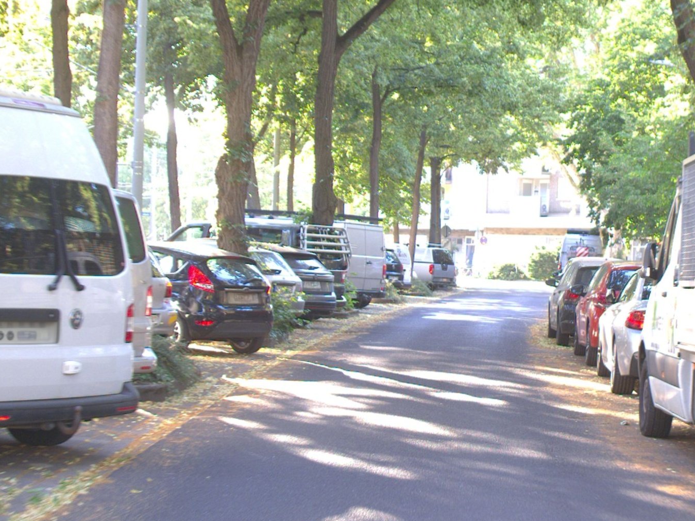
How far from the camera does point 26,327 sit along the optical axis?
449 inches

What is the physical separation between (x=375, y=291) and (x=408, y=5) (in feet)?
22.8

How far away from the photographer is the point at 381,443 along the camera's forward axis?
13902mm

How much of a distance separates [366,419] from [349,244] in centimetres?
2036

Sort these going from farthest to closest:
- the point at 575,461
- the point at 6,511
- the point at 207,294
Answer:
1. the point at 207,294
2. the point at 575,461
3. the point at 6,511

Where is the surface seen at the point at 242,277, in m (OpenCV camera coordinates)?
(-1.40, 0.22, 23.70)

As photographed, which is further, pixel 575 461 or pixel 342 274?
pixel 342 274

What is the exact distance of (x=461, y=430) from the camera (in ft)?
49.0

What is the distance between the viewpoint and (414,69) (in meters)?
51.3

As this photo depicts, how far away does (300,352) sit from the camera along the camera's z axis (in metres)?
25.3

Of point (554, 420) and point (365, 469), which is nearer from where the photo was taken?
point (365, 469)

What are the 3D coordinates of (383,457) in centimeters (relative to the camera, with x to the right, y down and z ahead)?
(26, 143, 1291)

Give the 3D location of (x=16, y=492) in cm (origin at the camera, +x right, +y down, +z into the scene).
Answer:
(-196, 137, 1051)

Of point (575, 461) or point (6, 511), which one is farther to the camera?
point (575, 461)

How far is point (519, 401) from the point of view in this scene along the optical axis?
59.1 ft

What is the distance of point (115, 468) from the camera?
11931 millimetres

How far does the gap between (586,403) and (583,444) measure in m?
3.97

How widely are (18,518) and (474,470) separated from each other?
362 cm

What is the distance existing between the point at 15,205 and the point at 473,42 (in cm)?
3879

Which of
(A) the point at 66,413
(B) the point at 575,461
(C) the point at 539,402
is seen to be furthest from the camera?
(C) the point at 539,402

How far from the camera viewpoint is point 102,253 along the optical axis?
12017mm

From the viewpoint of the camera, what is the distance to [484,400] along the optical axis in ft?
58.9

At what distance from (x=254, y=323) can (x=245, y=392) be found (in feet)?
17.4
